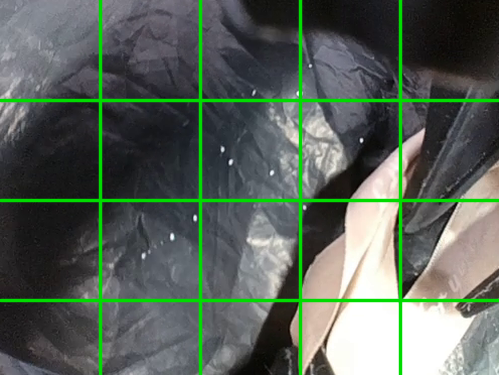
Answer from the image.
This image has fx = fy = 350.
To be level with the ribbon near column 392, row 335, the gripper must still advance 9 millimetres.
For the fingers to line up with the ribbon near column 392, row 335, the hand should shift 30 millimetres right.
